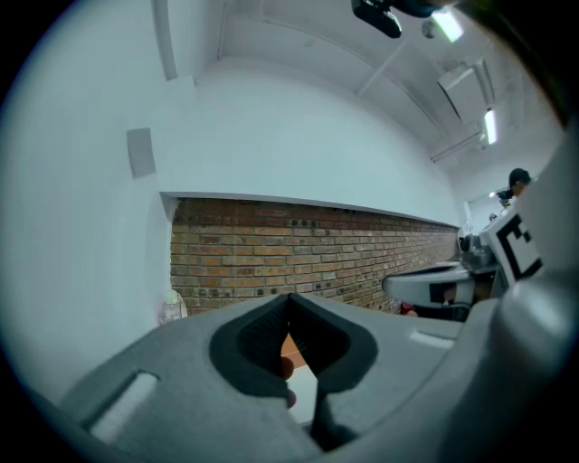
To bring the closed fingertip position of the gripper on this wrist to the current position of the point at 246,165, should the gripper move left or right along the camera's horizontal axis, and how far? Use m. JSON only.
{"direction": "left", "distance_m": 0.228}

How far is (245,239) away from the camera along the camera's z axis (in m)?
0.753

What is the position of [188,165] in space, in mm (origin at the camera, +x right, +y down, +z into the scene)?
(-503, -321, 561)

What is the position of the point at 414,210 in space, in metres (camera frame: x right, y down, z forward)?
(1.383, -0.203, 1.179)

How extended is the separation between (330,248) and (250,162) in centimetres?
73.5

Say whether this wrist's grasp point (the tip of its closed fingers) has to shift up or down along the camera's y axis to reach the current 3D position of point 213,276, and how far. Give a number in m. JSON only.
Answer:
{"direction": "down", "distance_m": 0.206}

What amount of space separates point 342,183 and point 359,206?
0.666ft

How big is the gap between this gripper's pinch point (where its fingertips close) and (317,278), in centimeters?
80.5

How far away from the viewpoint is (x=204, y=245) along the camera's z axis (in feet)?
2.225

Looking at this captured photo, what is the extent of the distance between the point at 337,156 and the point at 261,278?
960 mm

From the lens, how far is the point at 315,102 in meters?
0.945

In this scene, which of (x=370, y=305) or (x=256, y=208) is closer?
(x=256, y=208)

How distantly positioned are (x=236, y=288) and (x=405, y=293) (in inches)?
29.74

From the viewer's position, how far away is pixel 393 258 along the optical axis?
1122 millimetres

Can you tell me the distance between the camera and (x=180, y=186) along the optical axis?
539 mm

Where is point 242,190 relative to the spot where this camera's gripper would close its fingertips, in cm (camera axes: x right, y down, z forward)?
(-23.2, -24.1, 52.6)

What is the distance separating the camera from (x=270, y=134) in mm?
735

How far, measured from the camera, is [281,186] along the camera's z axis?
70.4 cm

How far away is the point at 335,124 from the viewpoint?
0.960 metres

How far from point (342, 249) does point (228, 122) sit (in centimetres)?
112.4

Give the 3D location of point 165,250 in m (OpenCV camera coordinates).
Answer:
(-0.644, 0.117, 0.565)

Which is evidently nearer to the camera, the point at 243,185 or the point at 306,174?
the point at 243,185

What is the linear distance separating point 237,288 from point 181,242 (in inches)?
15.92

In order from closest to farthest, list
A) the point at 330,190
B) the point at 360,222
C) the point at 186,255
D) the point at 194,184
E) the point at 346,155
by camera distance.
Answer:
the point at 194,184 → the point at 186,255 → the point at 330,190 → the point at 346,155 → the point at 360,222

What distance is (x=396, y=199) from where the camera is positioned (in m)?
1.062

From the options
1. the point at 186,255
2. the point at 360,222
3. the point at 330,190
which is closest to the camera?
the point at 186,255

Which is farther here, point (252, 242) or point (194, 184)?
point (252, 242)
